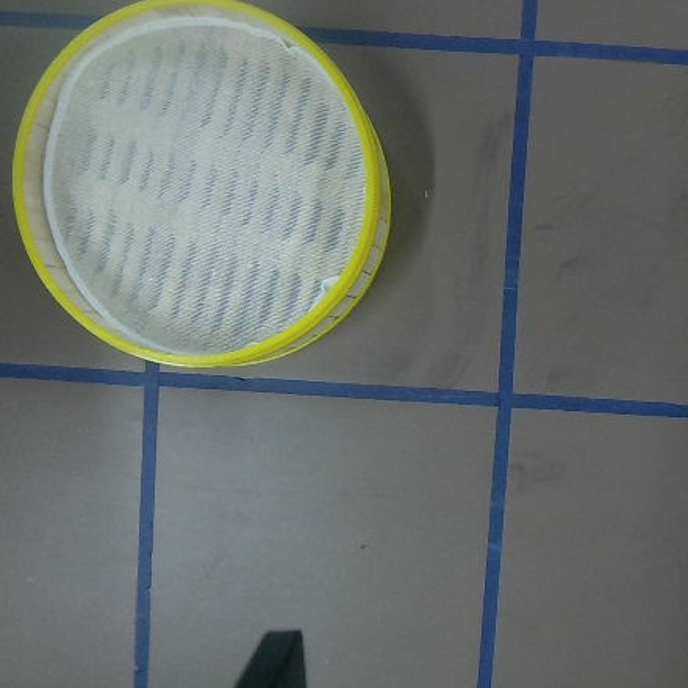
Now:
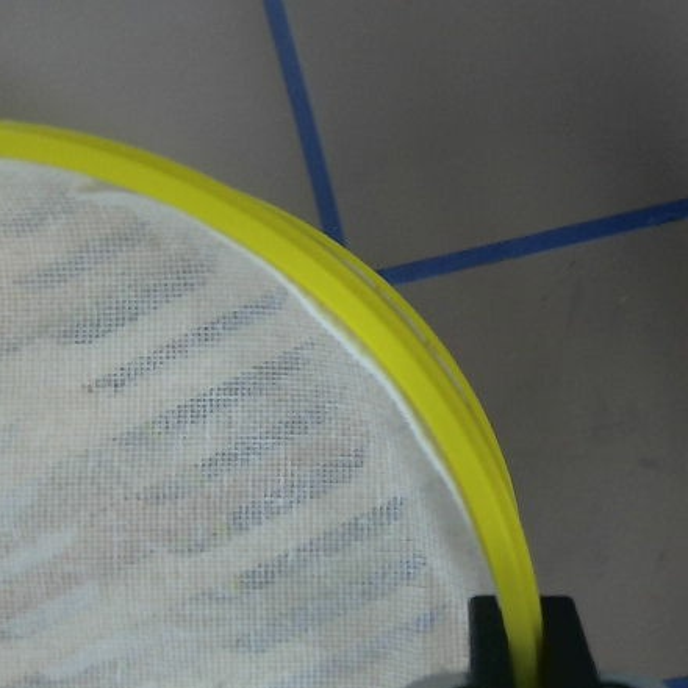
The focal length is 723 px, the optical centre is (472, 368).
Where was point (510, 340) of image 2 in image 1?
[633, 123]
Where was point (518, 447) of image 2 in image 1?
[614, 204]
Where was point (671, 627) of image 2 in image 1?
[681, 366]
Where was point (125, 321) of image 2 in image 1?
out of view
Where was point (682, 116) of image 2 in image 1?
out of view
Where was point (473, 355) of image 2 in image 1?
[603, 126]
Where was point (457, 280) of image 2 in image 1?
[609, 66]
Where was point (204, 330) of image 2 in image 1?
out of view
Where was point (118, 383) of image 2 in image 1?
out of view
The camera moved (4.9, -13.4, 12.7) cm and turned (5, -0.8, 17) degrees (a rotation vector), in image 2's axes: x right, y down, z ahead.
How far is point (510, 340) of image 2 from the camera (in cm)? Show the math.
In image 1: (633, 123)
Lens distortion: small
With the camera's turn undone = (633, 123) rotated by (-5, 0.8, -17) degrees = (571, 154)
Parallax in y = 154 - 340 = -186 px
Pixels from centre = 154 - 368 = -214 px
Depth = (focal length × move down - pixels from centre × move ahead) / parallax = (723 × (-13.4) - (-214) × 12.7) / (-186) = (-9688.2 - (-2717.8)) / (-186) = -6970.4 / (-186) = 37.5 cm
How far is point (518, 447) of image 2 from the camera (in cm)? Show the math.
In image 1: (614, 204)
Lens distortion: small
With the camera's turn undone = (614, 204) rotated by (-5, 0.8, -17) degrees = (578, 233)
Parallax in y = 233 - 447 = -214 px
Pixels from centre = 233 - 368 = -135 px
Depth = (focal length × move down - pixels from centre × move ahead) / parallax = (723 × (-13.4) - (-135) × 12.7) / (-214) = (-9688.2 - (-1714.5)) / (-214) = -7973.7 / (-214) = 37.3 cm
